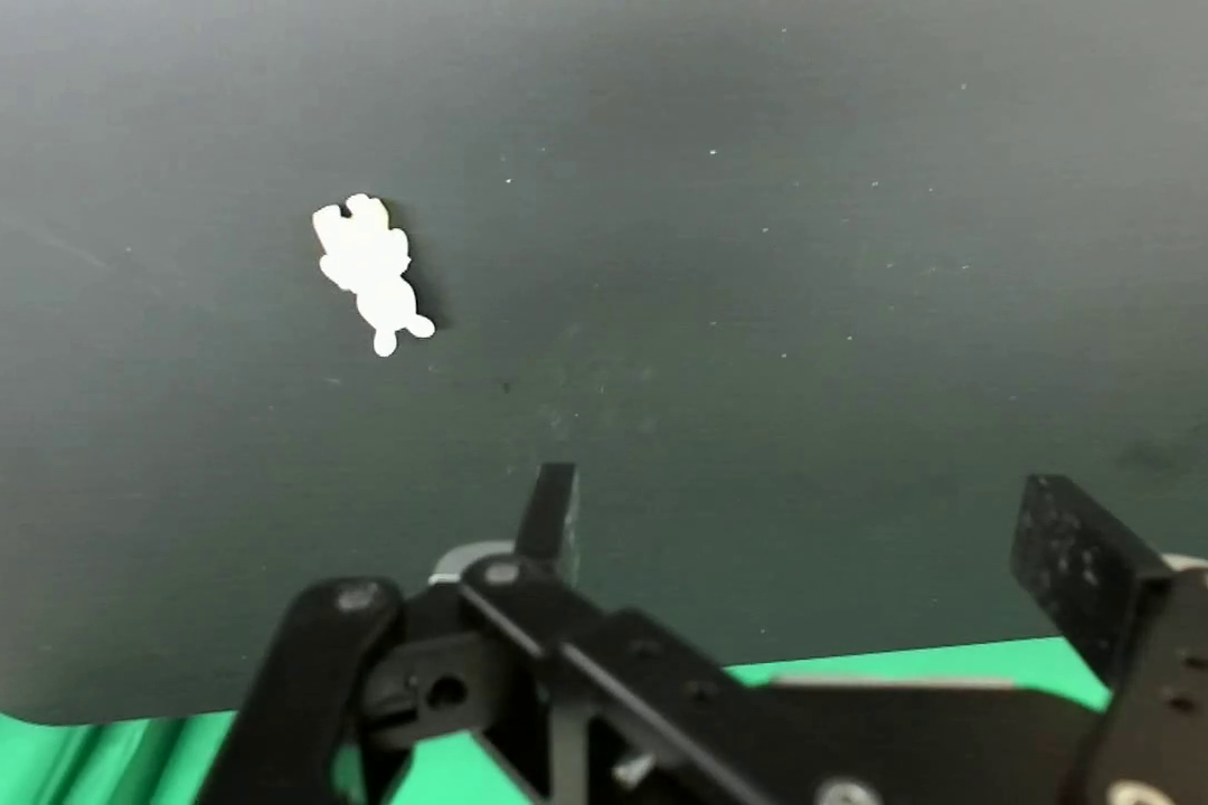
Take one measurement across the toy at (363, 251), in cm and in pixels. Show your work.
Actual span ≈ 8.2 cm
Edge pixels: (342, 206), (401, 331)
Span in pixels = √((401 - 342)² + (331 - 206)²) = 138 px
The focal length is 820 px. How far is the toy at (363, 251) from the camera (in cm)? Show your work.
Depth = focal length × actual span / span in pixels = 820 × 8.2 / 138 = 48.7 cm
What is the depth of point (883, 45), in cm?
45.1
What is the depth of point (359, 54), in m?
0.443
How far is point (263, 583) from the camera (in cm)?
67.8
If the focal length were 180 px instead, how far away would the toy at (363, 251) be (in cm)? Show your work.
Depth = focal length × actual span / span in pixels = 180 × 8.2 / 138 = 10.7 cm
